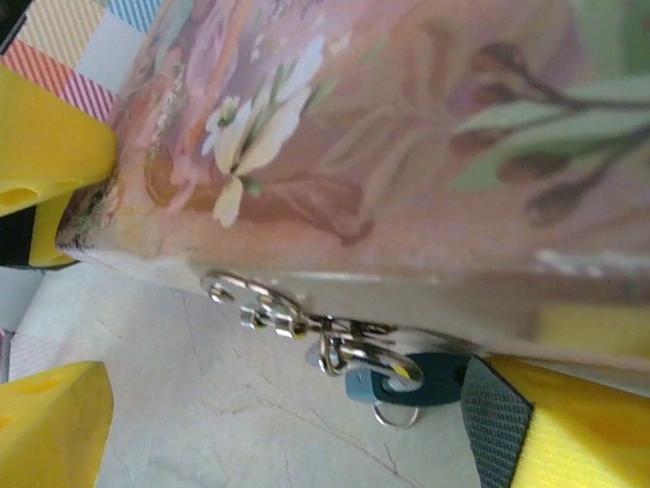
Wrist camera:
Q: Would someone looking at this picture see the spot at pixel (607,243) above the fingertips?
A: Yes.
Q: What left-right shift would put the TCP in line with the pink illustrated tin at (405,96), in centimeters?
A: 1.3 centimeters to the right.
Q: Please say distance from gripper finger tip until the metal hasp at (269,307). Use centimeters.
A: 2.7 centimeters.
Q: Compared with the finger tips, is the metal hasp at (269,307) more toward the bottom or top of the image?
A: Top.
